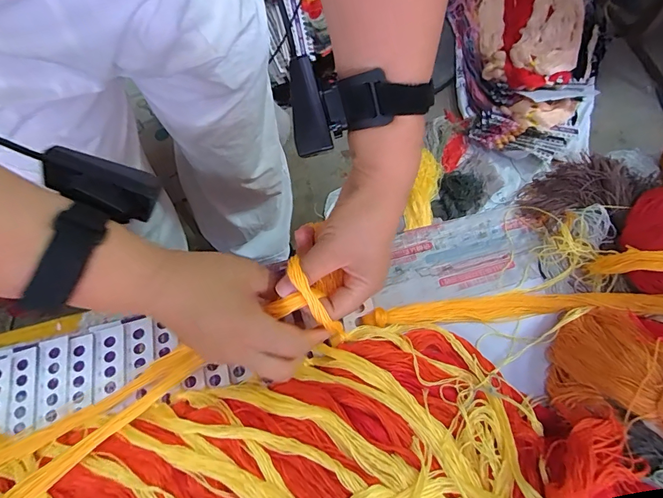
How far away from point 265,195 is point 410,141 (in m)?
0.493

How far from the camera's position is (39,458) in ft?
1.086

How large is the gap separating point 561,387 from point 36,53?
0.526m

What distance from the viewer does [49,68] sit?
40.1 cm

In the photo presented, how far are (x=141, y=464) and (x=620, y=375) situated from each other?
0.365m

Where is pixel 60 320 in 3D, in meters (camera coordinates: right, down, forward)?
(-0.256, 0.069, 0.395)

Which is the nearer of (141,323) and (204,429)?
(204,429)

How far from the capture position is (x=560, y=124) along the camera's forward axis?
961mm

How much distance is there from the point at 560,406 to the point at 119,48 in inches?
19.12

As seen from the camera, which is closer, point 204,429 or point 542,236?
point 204,429

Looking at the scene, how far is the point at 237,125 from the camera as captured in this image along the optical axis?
529 millimetres

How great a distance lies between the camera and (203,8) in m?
0.386

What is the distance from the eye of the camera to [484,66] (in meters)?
1.063

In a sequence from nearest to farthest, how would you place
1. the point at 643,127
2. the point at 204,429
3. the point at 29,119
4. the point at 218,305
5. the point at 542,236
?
the point at 218,305, the point at 204,429, the point at 542,236, the point at 29,119, the point at 643,127

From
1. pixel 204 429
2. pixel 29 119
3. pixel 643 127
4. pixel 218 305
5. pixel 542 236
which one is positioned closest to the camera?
pixel 218 305

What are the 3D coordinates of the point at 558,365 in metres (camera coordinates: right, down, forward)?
(0.201, 0.103, 0.321)

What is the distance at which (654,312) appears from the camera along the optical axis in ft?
0.974

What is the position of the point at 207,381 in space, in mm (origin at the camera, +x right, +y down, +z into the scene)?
(-108, 118, 354)

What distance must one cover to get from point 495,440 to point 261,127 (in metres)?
0.488

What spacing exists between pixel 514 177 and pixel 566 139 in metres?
0.159

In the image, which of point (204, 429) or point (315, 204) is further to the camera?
point (315, 204)

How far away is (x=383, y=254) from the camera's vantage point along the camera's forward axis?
293 millimetres

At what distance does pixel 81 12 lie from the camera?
1.079ft
